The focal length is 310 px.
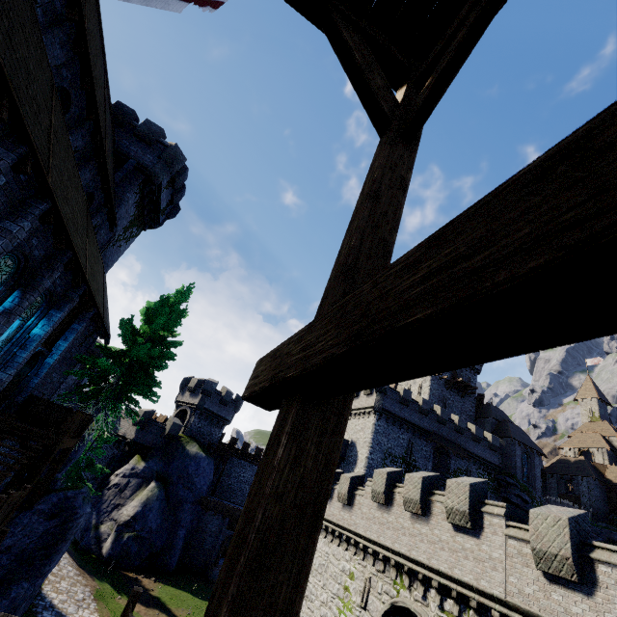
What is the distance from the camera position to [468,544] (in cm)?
1365

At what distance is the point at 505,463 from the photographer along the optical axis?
4225 cm

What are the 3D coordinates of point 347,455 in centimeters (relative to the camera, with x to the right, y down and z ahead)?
(461, 1736, 3644)

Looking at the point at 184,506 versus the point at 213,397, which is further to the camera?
the point at 213,397

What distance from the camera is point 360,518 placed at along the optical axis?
20.2m

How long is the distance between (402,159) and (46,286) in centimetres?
1308

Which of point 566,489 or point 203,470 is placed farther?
point 566,489

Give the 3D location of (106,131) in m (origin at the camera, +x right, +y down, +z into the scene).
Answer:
(-11.14, -9.76, 17.02)

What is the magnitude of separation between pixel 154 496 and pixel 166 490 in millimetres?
1737

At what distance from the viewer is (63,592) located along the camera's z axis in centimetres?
1808

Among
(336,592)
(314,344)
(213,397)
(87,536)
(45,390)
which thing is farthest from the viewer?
(213,397)

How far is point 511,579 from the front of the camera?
1171cm

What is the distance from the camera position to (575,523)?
10773 mm

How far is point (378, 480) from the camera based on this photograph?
19672 millimetres

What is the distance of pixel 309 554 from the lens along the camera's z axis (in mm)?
1440

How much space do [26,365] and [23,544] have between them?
285 inches

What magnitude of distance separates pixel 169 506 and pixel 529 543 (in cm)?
2989

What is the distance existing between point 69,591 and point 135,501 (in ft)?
32.6

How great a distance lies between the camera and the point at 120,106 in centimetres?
2273

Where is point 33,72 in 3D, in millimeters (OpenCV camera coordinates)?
(-6779, -5805, 7598)

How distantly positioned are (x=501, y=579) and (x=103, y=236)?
27853 mm

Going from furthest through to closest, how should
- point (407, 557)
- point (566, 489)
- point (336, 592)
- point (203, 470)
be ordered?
point (566, 489) > point (203, 470) > point (336, 592) > point (407, 557)

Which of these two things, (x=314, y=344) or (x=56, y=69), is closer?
(x=314, y=344)
